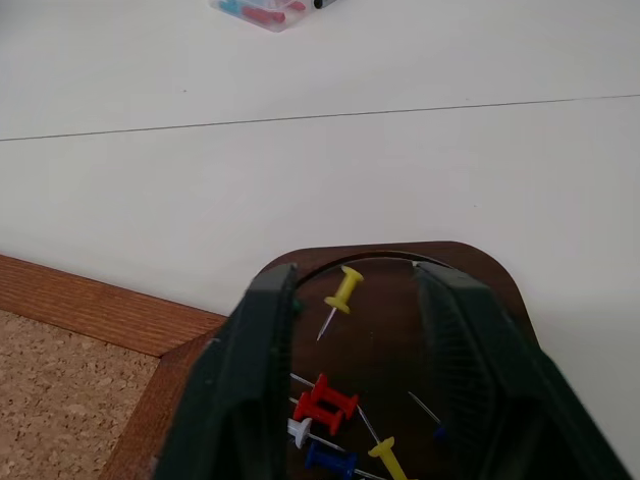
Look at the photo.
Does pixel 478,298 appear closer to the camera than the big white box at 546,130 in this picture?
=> I don't see the big white box anywhere in the frame.
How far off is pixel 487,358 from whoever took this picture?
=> Looks like 2.5 inches.
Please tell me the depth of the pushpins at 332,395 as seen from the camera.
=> Looks like 5.5 inches.
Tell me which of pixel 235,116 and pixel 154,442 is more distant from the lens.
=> It would be pixel 235,116.
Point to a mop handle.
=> I can't see the mop handle here.
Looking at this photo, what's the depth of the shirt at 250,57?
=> I'd need a view that shows the shirt, and this one doesn't.
